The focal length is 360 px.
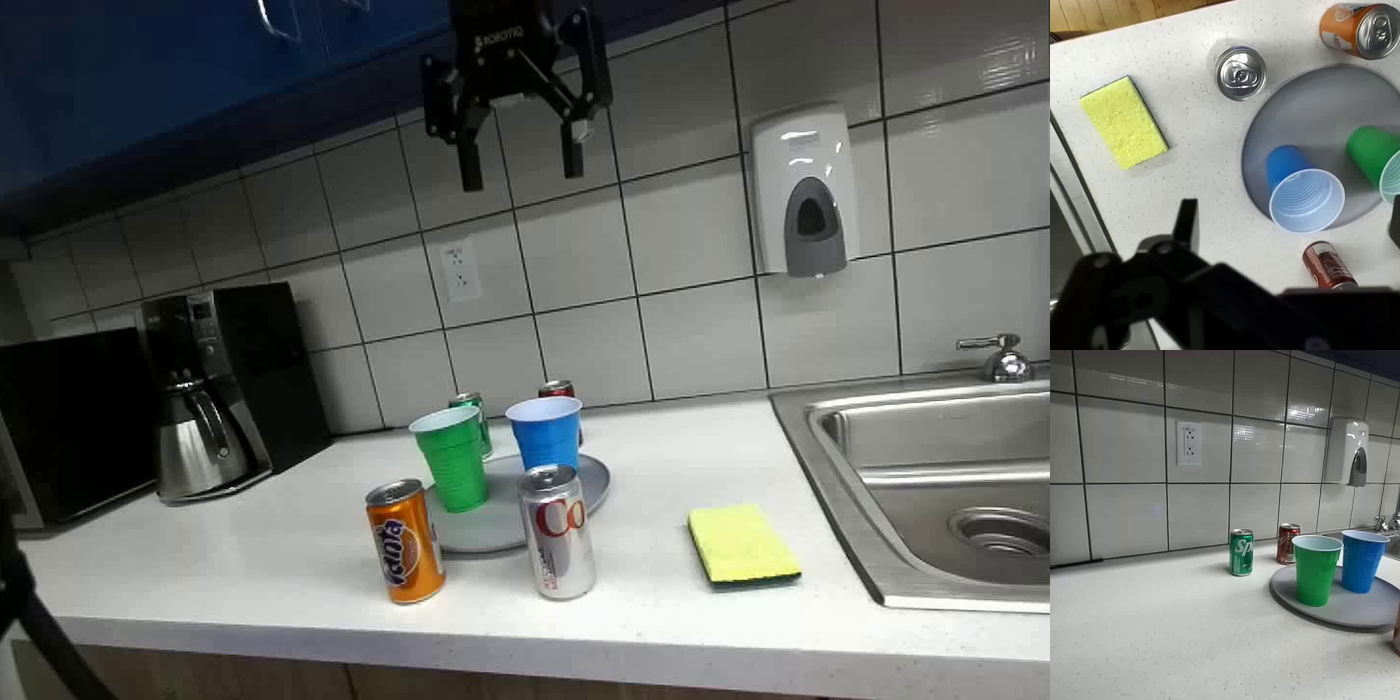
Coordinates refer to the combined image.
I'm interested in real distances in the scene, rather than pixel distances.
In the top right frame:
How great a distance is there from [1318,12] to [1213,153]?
23.0cm

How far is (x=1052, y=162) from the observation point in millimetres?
497

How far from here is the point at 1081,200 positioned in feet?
1.722

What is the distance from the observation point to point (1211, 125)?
0.503 m

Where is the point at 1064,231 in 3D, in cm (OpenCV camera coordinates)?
(-27.4, 9.7, 61.8)

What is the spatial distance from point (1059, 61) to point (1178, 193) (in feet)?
0.771

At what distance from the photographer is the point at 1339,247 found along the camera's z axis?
63.0cm

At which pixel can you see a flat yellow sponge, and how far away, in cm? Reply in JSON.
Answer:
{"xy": [1124, 123], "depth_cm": 46.8}

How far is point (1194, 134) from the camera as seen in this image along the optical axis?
0.506 metres

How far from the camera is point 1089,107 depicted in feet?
1.485

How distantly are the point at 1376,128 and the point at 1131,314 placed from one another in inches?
19.33

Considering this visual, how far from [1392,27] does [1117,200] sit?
417 mm

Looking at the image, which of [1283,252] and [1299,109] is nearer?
[1299,109]

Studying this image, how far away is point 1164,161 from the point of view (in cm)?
51.7

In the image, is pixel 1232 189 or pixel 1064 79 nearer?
pixel 1064 79

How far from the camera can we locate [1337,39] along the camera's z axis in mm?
426

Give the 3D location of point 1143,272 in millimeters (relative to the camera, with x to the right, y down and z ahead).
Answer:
(-25, 30, 113)

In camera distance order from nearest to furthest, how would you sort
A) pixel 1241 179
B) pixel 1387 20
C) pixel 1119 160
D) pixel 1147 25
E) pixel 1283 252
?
pixel 1387 20
pixel 1147 25
pixel 1119 160
pixel 1241 179
pixel 1283 252
